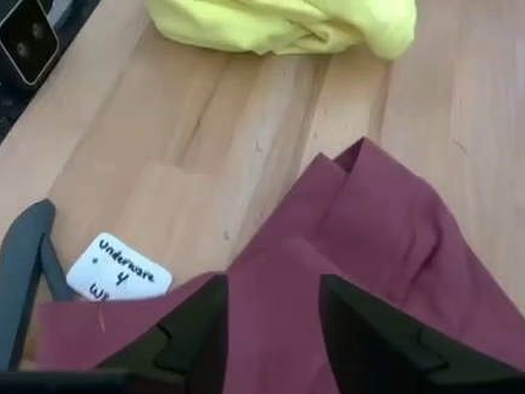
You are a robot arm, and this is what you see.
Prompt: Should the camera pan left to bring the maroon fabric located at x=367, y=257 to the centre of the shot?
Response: no

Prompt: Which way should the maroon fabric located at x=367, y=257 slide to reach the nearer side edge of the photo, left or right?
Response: right

